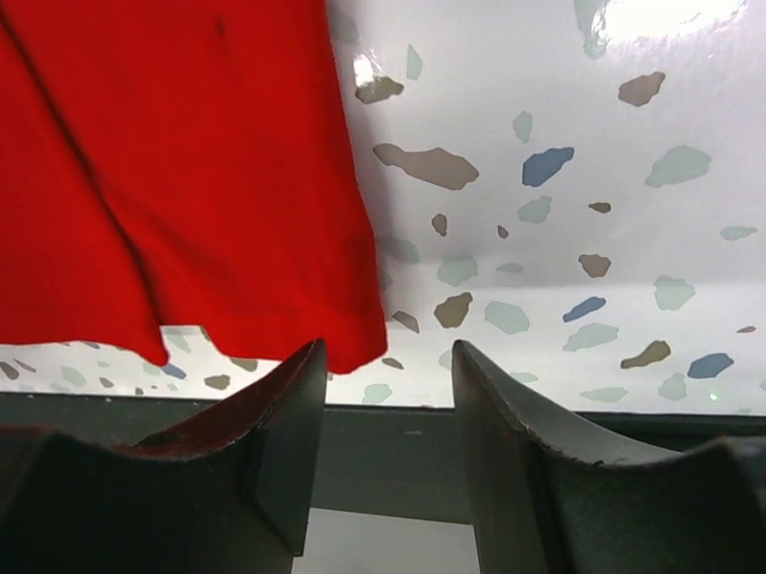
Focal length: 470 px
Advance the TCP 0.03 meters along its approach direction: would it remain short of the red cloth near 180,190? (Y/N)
Y.
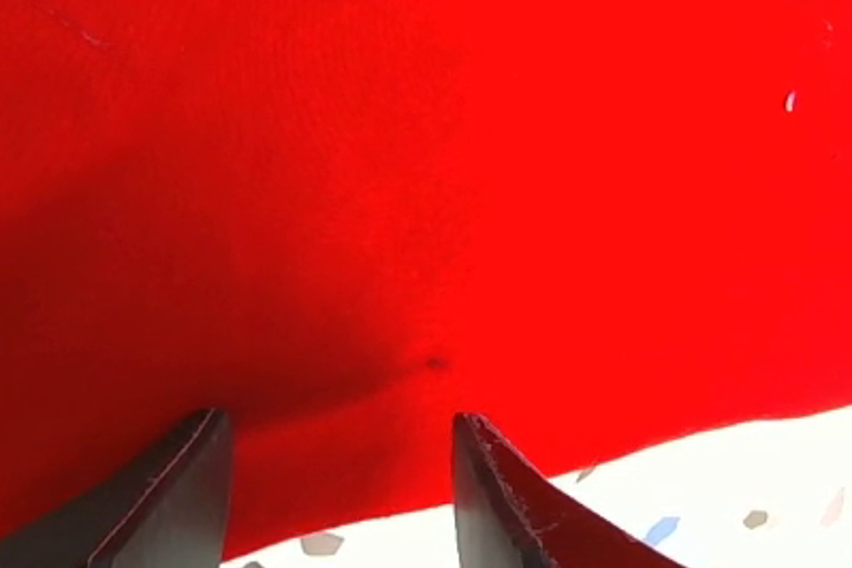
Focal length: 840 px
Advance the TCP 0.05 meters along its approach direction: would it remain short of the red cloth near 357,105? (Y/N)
N.
